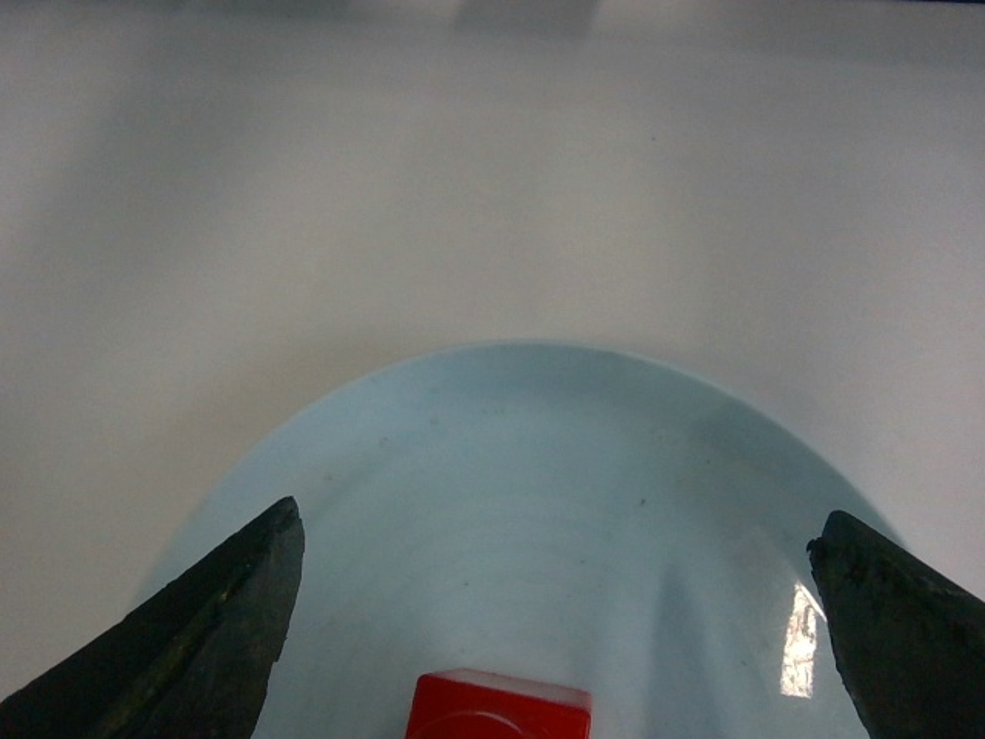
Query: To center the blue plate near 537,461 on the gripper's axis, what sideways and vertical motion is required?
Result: left 0.1 cm / down 2.8 cm
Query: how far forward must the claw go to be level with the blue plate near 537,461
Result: 5.2 cm
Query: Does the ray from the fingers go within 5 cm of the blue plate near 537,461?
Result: yes
